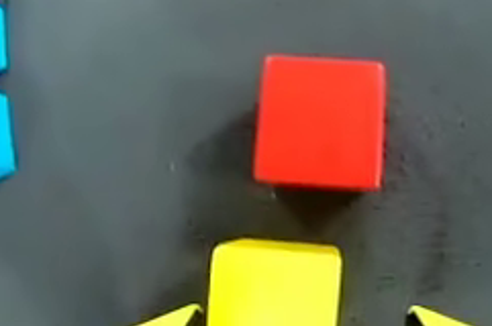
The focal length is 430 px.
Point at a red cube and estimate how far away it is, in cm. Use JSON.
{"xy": [321, 102], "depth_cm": 10.1}
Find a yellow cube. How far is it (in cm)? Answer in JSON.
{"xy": [272, 300], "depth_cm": 9.5}
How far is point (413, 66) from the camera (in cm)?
13.2
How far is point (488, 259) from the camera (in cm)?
12.2
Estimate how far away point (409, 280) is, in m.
0.123
